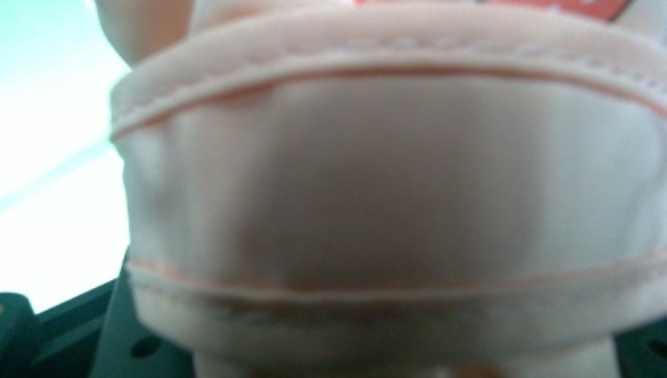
In this image, the depth of the spot at column 43, row 226 is roughly twenty-eight centimetres.
The distance from the spot at column 93, row 273 to the spot at column 43, row 226 is six centimetres.
The estimated depth of the spot at column 19, row 226 from the camera is twenty-eight centimetres.
From the viewpoint of this photo, the spot at column 93, row 273 is twenty-seven centimetres away.
From the viewpoint of this photo, the spot at column 62, row 287 is twenty-seven centimetres away.
From where the picture was taken, the spot at column 96, row 248 is about twenty-eight centimetres away.
